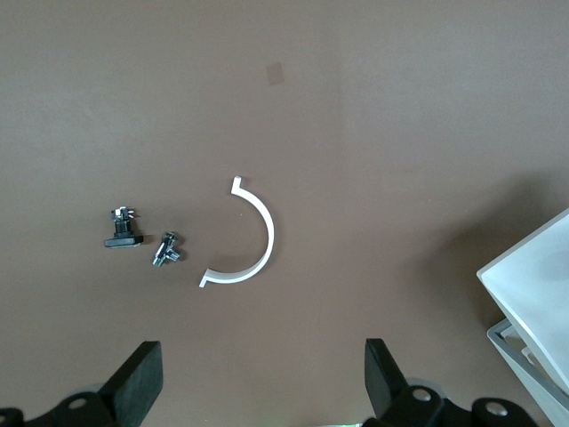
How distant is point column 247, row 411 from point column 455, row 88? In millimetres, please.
674 millimetres
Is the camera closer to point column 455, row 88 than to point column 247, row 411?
yes
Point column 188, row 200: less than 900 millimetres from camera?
yes
